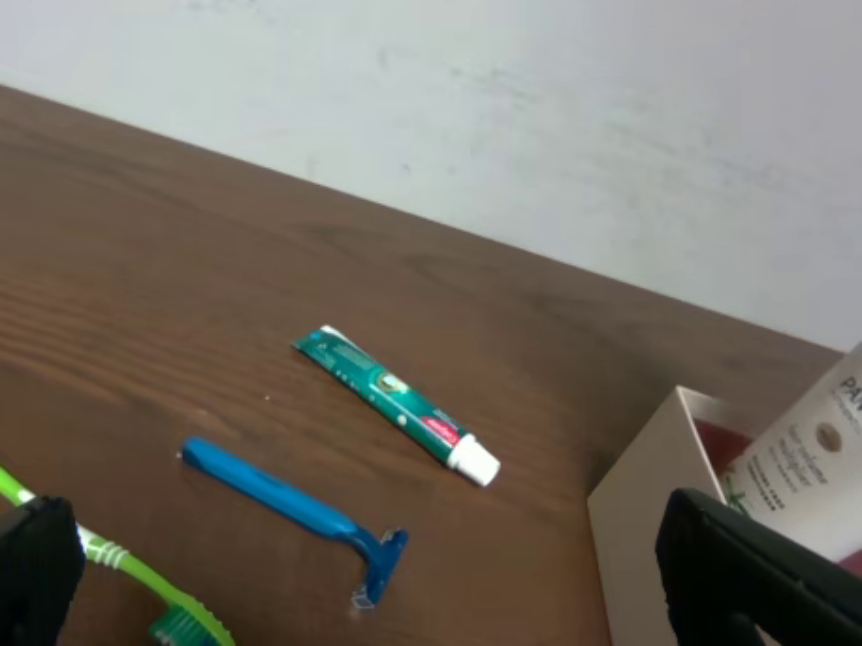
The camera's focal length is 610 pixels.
the Pantene bottle at (851, 447) left/right of gripper:
Right.
measured depth of the Pantene bottle at (851, 447):
23.0 centimeters.
